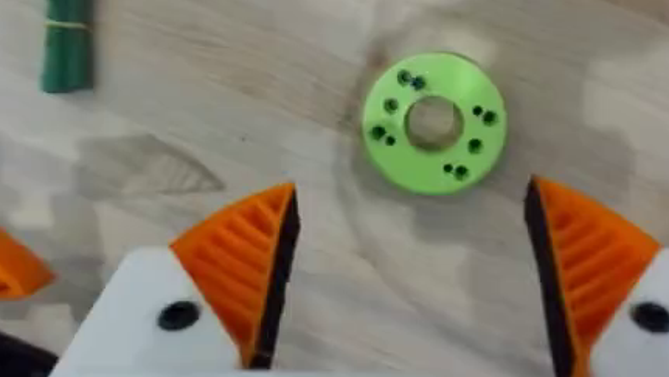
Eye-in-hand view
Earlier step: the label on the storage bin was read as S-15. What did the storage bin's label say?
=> It said S-15.
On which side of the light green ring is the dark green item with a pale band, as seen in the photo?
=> Left
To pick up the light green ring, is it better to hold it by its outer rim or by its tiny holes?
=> Rim
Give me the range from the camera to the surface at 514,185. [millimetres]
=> 363
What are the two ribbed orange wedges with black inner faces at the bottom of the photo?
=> They are the fingers of the gripper.
